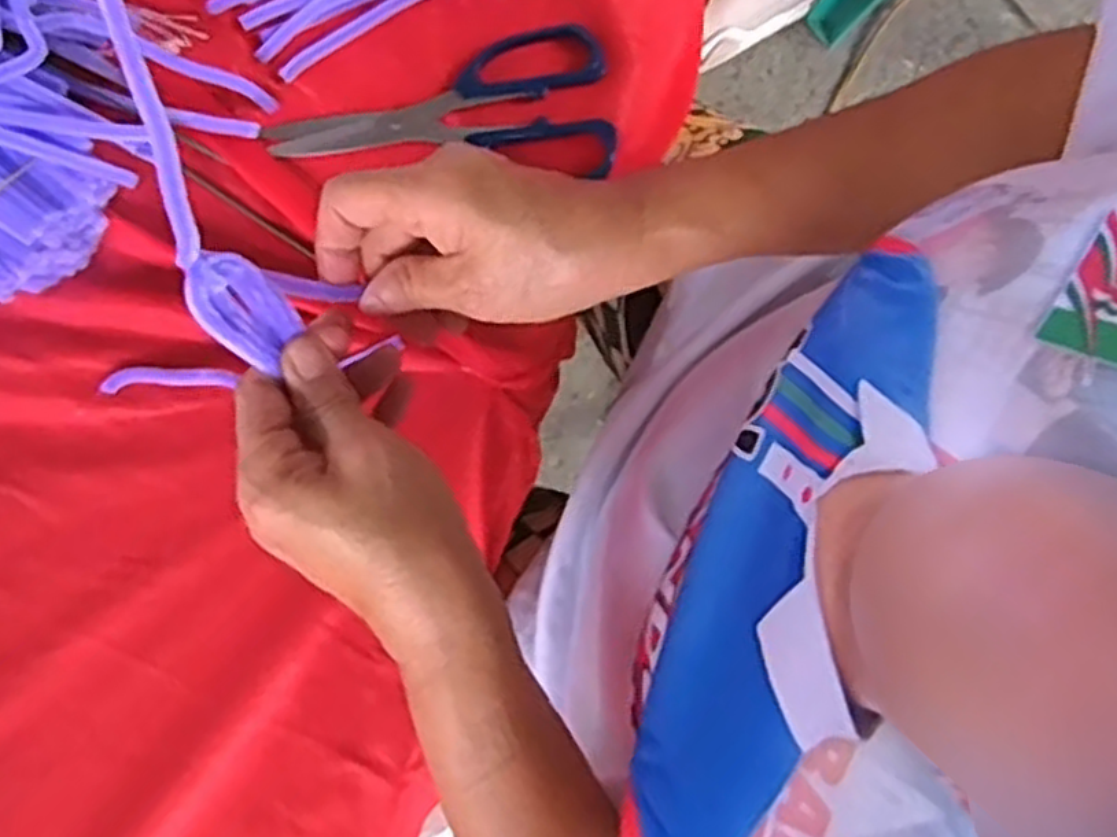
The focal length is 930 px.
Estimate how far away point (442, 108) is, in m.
0.45
